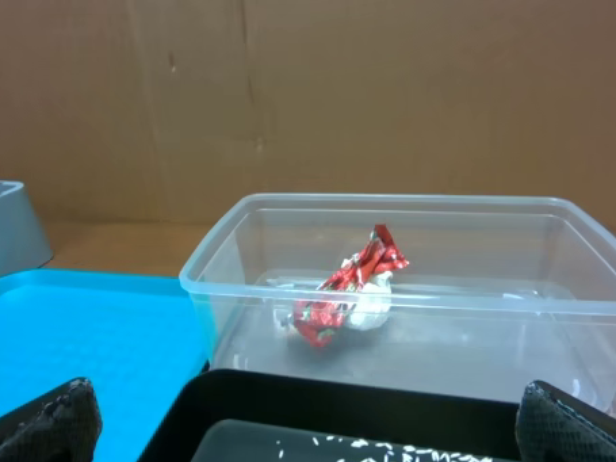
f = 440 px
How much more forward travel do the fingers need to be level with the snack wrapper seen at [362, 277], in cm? 26.7 cm
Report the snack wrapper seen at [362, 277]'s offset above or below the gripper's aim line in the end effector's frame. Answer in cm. down: 11.7 cm
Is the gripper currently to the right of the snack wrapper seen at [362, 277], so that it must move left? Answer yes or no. no
